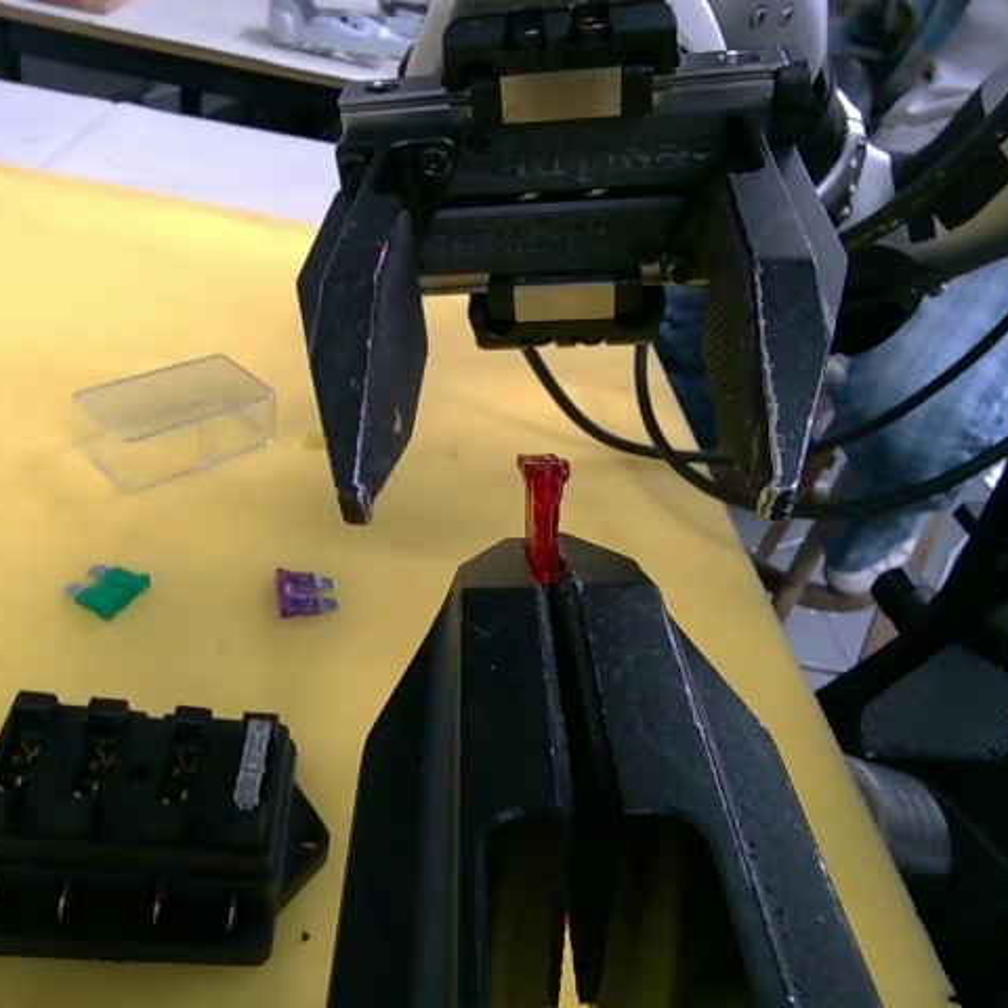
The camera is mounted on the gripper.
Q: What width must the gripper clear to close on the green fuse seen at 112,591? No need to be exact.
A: Around 17 mm, I'd say.
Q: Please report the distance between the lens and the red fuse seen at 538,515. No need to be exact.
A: About 90 mm from the camera.
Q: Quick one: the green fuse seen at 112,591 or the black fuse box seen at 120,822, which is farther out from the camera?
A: That's the green fuse.
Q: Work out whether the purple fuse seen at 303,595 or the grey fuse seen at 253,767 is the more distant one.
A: The purple fuse, by depth.
